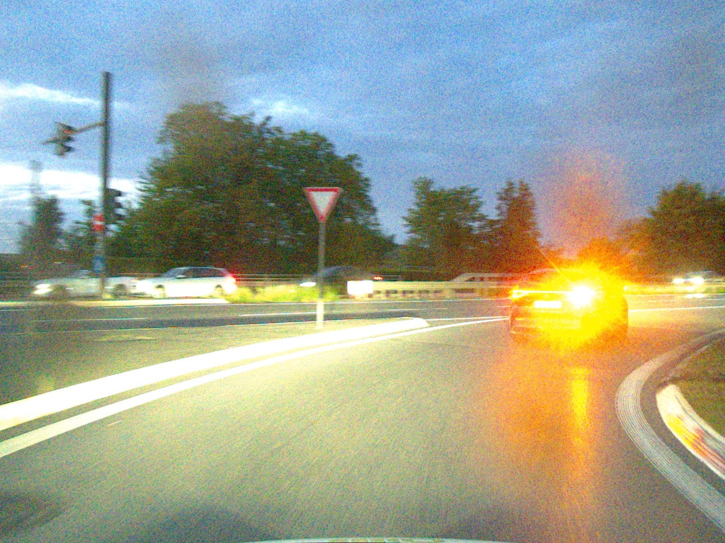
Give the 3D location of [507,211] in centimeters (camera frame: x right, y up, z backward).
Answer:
(1501, 588, -7623)

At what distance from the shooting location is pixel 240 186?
53831 millimetres

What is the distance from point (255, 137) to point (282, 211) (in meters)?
6.10

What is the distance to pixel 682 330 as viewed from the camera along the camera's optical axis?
799 inches

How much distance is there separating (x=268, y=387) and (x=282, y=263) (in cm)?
5672

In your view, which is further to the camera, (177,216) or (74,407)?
(177,216)

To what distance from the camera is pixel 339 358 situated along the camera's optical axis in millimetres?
12617

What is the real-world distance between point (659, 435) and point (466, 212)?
69334 mm

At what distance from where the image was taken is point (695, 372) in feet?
36.6

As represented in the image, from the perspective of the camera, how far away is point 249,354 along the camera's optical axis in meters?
12.0

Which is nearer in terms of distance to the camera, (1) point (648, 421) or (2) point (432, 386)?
(1) point (648, 421)

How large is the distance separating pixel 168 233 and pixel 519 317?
119 ft

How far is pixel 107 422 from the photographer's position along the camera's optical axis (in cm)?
701

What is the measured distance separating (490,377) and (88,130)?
62.1ft

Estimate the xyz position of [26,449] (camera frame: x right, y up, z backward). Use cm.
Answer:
(-273, -138, -590)

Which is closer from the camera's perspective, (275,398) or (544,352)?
(275,398)

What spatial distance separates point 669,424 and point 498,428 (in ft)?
6.51

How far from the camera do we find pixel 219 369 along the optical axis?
35.3ft

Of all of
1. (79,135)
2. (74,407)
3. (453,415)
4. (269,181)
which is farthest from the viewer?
(269,181)

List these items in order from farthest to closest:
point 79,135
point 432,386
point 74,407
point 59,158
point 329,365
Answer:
1. point 59,158
2. point 79,135
3. point 329,365
4. point 432,386
5. point 74,407

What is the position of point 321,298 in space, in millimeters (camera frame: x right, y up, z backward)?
(-1661, -1071, -29851)

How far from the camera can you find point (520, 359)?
13.3 metres

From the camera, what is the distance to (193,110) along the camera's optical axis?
50.6m
